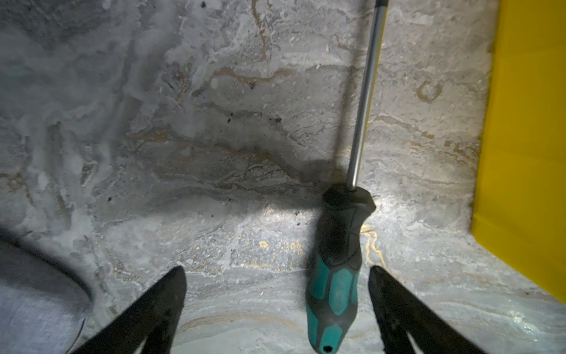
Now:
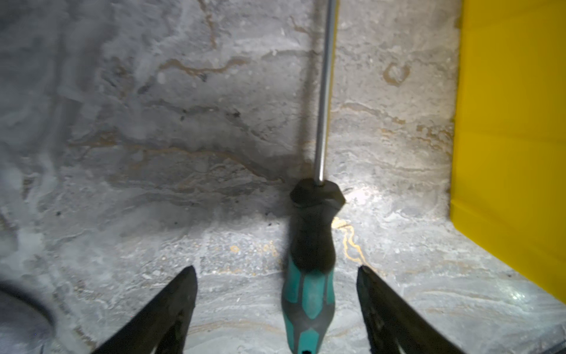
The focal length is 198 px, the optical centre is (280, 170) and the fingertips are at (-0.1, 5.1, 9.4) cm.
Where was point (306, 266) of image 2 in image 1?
[336, 265]
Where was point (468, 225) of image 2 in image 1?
[489, 238]
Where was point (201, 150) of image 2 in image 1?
[243, 150]
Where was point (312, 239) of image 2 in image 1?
[342, 240]
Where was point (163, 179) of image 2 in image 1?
[206, 175]
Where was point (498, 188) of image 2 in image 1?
[523, 204]
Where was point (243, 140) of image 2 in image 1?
[281, 144]
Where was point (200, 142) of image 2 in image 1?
[242, 143]
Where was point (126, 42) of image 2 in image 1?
[187, 50]
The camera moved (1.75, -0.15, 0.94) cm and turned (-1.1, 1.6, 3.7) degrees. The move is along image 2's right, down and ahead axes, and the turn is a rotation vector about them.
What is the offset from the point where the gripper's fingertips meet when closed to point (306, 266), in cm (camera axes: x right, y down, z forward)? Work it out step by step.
Match in image 1: (336, 265)
Lens distortion: small
Without the rotation = (336, 265) rotated by (1.1, -1.6, -3.7) degrees = (335, 256)
Disparity in x = 335 - 306 = 29 px
Pixels from centre = 335 - 280 = 55 px
Depth = (focal length · move right - pixels from centre · move ahead) / disparity = (198 · 1.75 - 55 · 0.94) / 29 = (346.5 - 51.7) / 29 = 294.8 / 29 = 10.2 cm
Right of the camera ≈ 1.4 cm
Down from the camera ≈ 4.6 cm
Offset = (right, down, depth) - fingertips = (1.4, 4.6, 10.2) - (-0.1, 5.1, 9.4) = (1.5, -0.5, 0.8) cm
Between the fingers? maybe
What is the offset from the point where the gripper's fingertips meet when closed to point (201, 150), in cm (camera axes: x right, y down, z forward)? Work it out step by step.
Match in image 1: (243, 150)
Lens distortion: small
Without the rotation = (243, 150) rotated by (1.1, -1.6, -3.7) degrees = (236, 149)
Disparity in x = 236 - 201 = 35 px
Pixels from centre = 236 - 280 = -44 px
Depth = (focal length · move right - pixels from centre · move ahead) / disparity = (198 · 1.75 - (-44) · 0.94) / 35 = (346.5 - (-41.36)) / 35 = 387.86 / 35 = 11.1 cm
Right of the camera = (x - centre x) · depth / focal length = (201 - 280) · 11.1 / 198 = -4.4 cm
Down from the camera = (y - centre y) · depth / focal length = (150 - 170) · 11.1 / 198 = -1.1 cm
Offset = (right, down, depth) - fingertips = (-4.4, -1.1, 11.1) - (-0.1, 5.1, 9.4) = (-4.3, -6.2, 1.7) cm
Between the fingers? no
